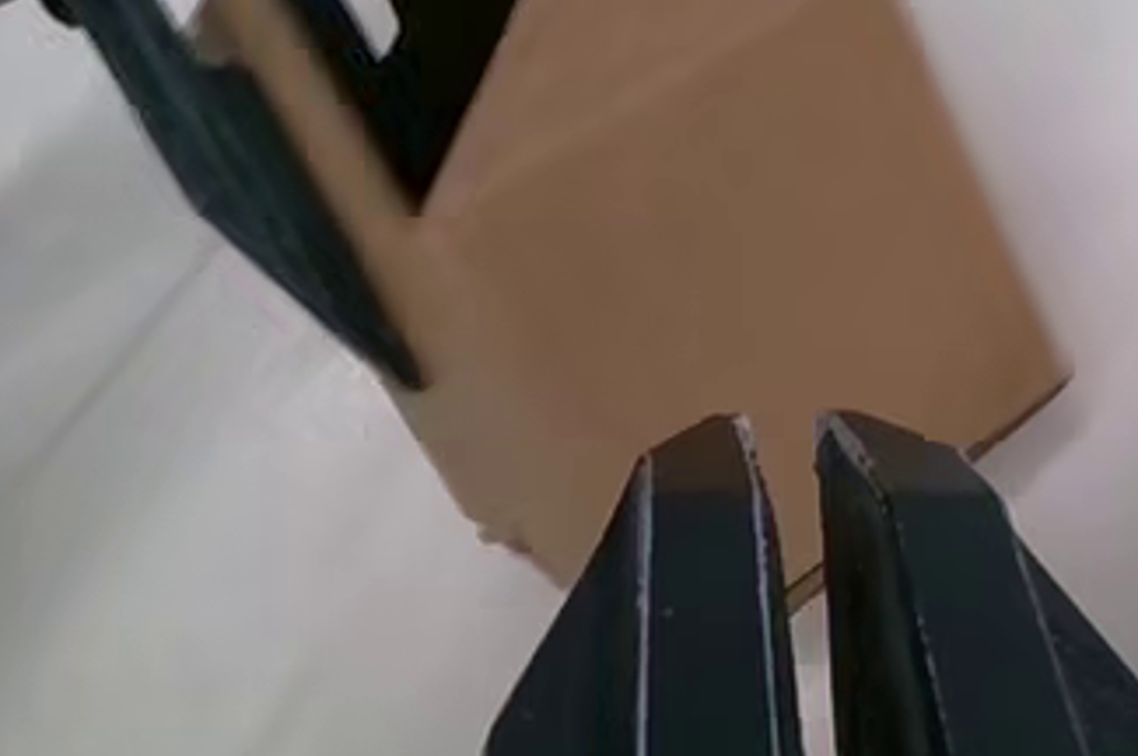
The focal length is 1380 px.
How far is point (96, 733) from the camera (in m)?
0.27
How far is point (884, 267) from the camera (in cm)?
17.7
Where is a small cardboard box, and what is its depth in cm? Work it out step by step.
Position in the image: (705, 201)
Opposite edges: (374, 275), (894, 0)
Apparent size = sqrt((894 - 374)^2 + (275 - 0)^2) = 588 px
True size ≈ 7.2 cm
Distance = focal length * true size / apparent size = 1380 * 7.2 / 588 = 16.9 cm
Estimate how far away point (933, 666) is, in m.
0.07
